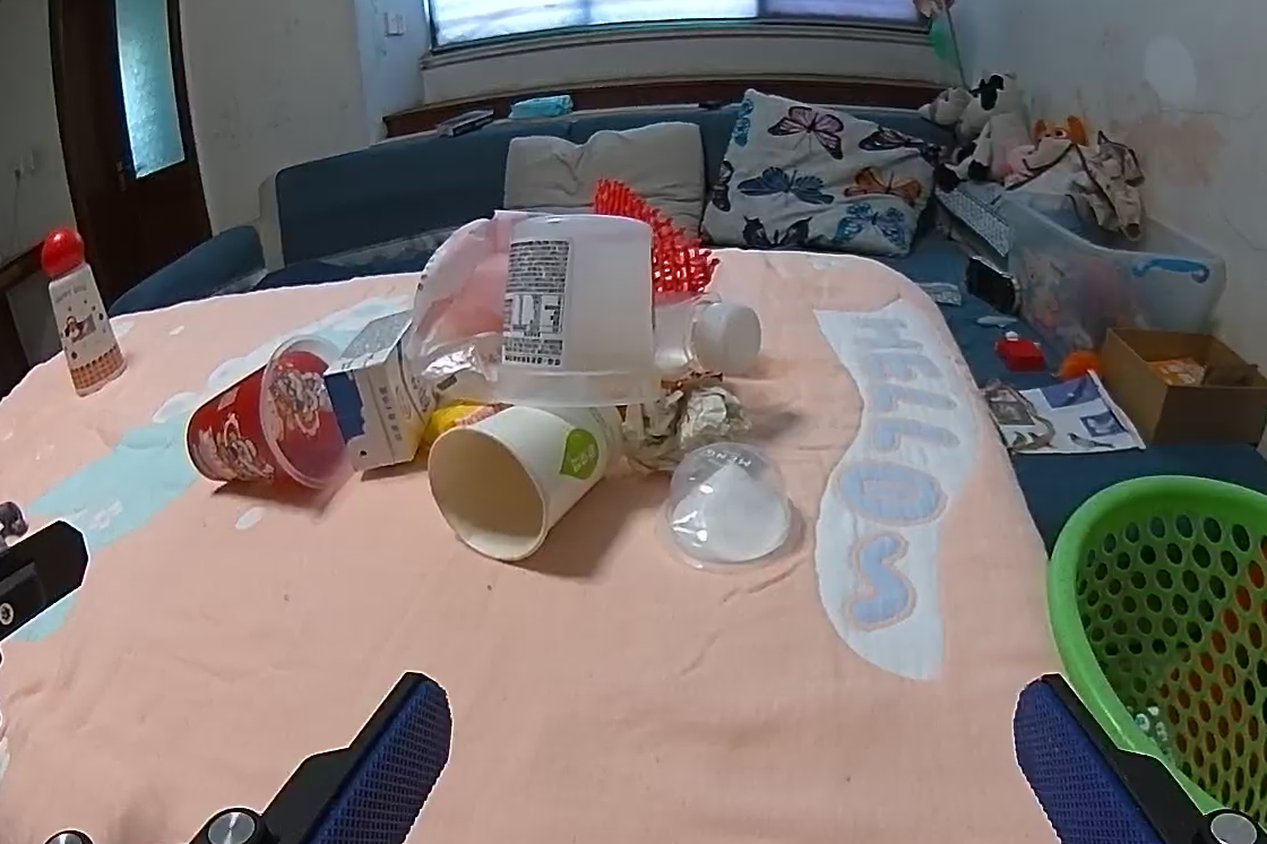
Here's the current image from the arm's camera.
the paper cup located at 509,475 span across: 2 inches.
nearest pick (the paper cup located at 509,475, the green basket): The paper cup.
